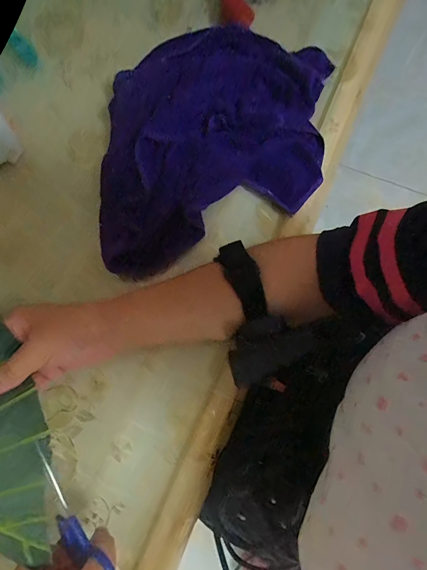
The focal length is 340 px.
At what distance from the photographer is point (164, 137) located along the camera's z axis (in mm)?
344

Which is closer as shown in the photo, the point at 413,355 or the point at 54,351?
the point at 413,355

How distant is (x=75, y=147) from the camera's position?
1.274ft

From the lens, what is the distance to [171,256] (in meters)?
0.352

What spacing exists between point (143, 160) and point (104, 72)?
0.527 feet

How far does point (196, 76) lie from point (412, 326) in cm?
31.7

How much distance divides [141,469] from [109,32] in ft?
1.681

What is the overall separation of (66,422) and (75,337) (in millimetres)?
104

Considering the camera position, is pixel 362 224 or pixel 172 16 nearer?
pixel 362 224

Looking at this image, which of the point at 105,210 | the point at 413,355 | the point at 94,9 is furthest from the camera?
the point at 94,9

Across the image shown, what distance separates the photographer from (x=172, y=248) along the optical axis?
0.351 metres

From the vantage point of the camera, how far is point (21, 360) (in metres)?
0.245

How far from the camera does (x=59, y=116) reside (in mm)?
398

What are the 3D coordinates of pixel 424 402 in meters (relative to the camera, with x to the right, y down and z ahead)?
(0.116, 0.064, 0.184)

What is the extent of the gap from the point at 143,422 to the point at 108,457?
0.139ft

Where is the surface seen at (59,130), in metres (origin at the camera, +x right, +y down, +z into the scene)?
(-0.181, -0.181, 0.394)

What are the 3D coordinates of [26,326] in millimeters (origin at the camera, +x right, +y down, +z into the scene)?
(-139, 30, 248)

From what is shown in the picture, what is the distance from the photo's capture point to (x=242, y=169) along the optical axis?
14.35 inches

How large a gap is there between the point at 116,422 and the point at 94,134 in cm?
31.3

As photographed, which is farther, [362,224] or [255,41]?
[255,41]

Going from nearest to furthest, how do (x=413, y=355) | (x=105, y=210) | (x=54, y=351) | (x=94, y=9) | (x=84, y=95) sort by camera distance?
(x=413, y=355) < (x=54, y=351) < (x=105, y=210) < (x=84, y=95) < (x=94, y=9)

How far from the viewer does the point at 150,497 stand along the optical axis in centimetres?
29.7

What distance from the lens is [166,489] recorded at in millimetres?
299
